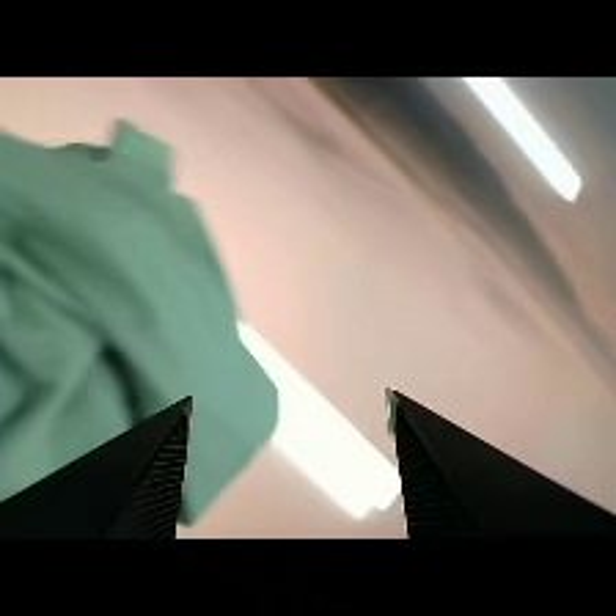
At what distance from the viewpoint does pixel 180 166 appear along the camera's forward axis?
0.369m

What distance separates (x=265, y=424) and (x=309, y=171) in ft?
0.510

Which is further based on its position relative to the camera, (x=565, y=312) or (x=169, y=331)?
(x=565, y=312)

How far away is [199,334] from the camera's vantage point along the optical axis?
1.171 ft

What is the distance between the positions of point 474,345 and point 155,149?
0.814ft

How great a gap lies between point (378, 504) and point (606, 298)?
255mm

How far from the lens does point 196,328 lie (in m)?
0.356

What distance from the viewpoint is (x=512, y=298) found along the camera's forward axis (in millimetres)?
473

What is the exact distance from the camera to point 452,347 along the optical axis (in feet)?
1.466

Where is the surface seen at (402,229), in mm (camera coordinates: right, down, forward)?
(76, -58, 434)

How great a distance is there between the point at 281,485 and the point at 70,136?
0.741ft

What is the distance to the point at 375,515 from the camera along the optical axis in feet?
1.351

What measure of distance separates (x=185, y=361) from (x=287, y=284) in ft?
0.267

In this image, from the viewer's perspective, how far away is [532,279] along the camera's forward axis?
1.584 ft

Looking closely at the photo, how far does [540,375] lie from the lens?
1.584 feet

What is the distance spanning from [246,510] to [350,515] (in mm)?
70

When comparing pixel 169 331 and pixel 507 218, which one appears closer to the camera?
pixel 169 331

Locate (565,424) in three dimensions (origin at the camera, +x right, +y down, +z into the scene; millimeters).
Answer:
(206, 79, 490)

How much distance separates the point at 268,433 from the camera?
0.381 m

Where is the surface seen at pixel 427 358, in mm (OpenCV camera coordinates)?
(93, 27, 437)
